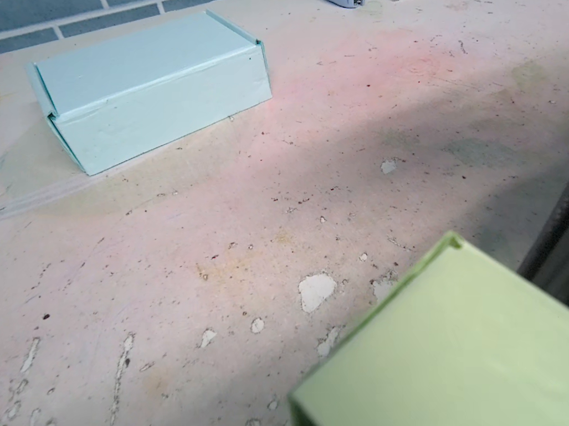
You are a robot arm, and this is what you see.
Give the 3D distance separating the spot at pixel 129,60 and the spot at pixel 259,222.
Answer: 174 mm
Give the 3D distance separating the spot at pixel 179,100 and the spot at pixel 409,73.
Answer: 194 mm
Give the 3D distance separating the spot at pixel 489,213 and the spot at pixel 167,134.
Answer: 234 mm
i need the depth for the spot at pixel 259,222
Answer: About 228 mm from the camera.
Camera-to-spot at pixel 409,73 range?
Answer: Its depth is about 326 mm.
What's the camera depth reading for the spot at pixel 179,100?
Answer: Close to 295 mm.
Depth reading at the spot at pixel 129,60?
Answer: The spot at pixel 129,60 sits about 313 mm away.
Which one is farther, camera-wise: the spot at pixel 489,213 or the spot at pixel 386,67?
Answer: The spot at pixel 386,67 is further away.
